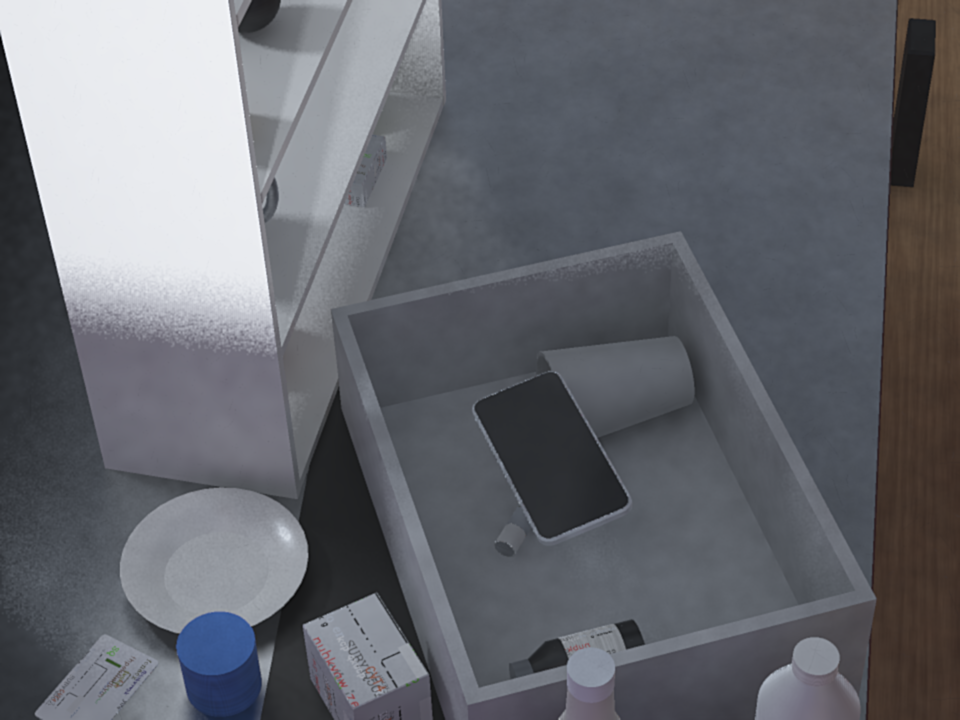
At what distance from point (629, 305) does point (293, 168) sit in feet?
1.001

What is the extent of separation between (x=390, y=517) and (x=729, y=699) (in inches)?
11.62

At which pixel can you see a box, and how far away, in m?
(366, 665), 1.505 m

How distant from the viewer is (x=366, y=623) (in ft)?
5.024

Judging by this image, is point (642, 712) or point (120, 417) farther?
point (120, 417)

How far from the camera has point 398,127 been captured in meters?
2.013

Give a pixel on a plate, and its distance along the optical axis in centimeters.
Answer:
(213,558), 166.2 centimeters

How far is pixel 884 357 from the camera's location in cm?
283.7

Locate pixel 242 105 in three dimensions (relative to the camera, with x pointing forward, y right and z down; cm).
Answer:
(140.9, -16.0, -17.2)

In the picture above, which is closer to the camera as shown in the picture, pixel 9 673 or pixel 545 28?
pixel 9 673

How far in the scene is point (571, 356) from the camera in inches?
66.70

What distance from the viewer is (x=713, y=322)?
1668 millimetres

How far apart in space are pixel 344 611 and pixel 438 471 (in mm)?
212

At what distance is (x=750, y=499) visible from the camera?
66.04 inches

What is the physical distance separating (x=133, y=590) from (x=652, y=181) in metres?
0.650

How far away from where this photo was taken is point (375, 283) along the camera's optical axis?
6.143 feet

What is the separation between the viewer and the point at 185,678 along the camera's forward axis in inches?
60.93

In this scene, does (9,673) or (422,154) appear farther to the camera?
(422,154)

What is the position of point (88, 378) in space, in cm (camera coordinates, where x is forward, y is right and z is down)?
(165.6, -31.0, 1.5)
